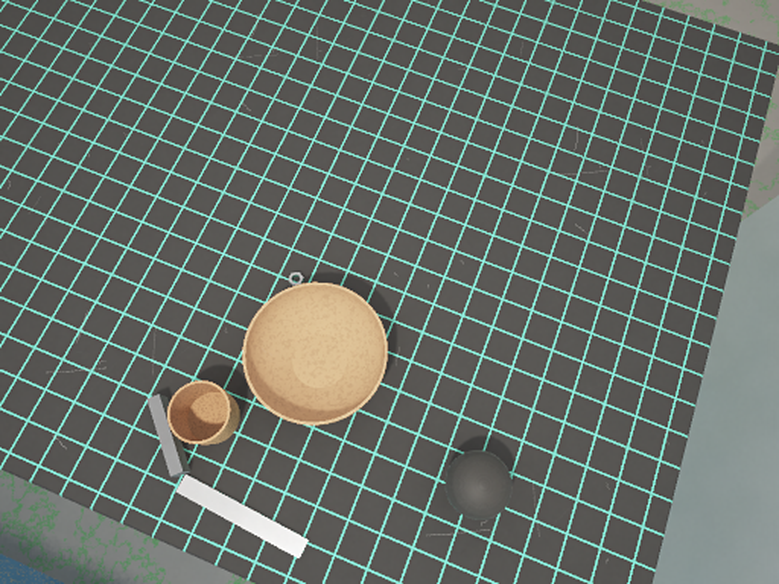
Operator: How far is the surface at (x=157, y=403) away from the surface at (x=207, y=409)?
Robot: ~44 mm
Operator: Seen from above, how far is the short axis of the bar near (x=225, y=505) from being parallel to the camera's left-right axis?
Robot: ~67°
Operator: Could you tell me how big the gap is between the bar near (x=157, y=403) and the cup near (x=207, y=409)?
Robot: ~8 mm
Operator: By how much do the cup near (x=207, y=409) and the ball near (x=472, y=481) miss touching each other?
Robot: ~189 mm
